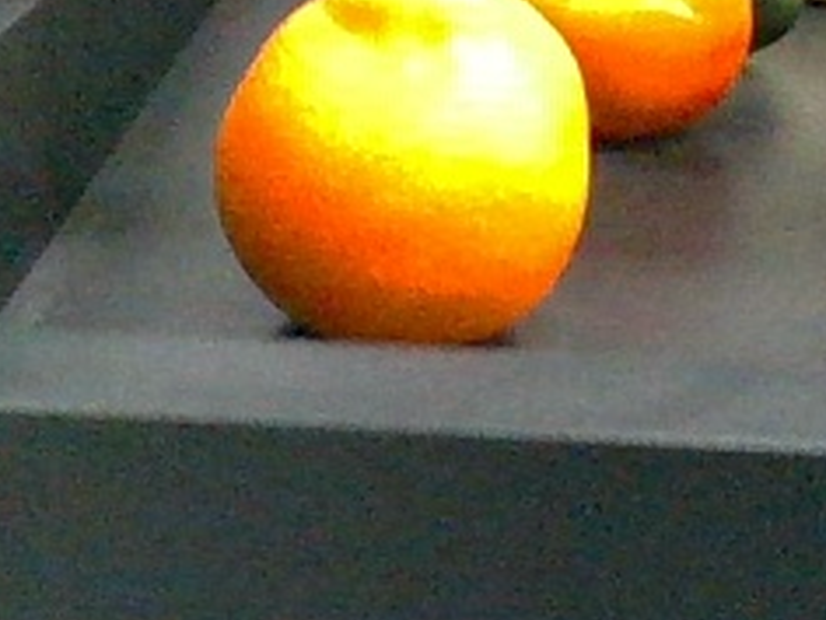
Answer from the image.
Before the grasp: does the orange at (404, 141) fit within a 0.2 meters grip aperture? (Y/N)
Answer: Y
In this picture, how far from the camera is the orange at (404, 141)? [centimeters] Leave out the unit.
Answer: 28.5
